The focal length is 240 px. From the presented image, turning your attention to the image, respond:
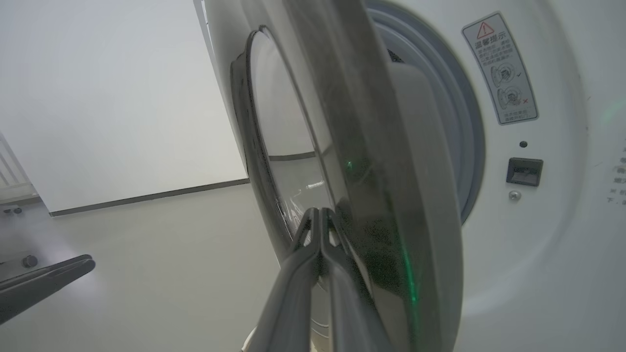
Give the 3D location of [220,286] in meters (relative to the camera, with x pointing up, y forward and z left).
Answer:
(-0.354, 0.751, 0.293)

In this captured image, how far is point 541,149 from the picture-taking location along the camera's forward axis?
0.507 ft

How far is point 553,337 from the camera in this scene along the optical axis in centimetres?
17.6

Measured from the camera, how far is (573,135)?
5.23 inches

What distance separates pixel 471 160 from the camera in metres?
0.194

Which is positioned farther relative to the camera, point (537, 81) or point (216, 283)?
point (216, 283)

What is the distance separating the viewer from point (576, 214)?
0.143 m

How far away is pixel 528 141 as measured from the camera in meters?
0.159

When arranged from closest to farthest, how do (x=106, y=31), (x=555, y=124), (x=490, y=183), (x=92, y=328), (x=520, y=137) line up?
1. (x=555, y=124)
2. (x=520, y=137)
3. (x=490, y=183)
4. (x=92, y=328)
5. (x=106, y=31)

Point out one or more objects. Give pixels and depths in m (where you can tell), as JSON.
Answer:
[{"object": "door", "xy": [372, 196]}, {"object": "white washing machine", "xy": [537, 219], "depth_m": 0.167}]

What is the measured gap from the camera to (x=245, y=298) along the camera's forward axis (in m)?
0.688

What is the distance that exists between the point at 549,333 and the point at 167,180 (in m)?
1.688

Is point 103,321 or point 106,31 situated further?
point 106,31

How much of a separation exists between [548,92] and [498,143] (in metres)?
0.046

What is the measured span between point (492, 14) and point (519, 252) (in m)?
0.175

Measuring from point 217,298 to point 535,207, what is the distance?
30.69 inches

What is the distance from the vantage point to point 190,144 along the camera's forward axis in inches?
55.08

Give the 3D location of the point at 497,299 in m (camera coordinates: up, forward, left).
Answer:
(-0.109, 0.202, -0.161)
